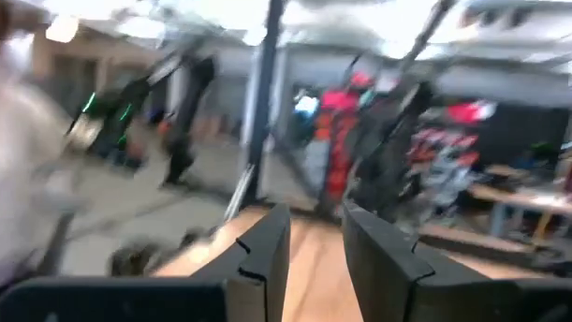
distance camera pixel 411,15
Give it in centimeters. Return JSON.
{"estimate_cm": 370.9}
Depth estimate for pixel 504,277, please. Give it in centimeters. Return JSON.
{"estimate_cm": 61.8}
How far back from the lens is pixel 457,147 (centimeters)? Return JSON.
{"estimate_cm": 206.8}
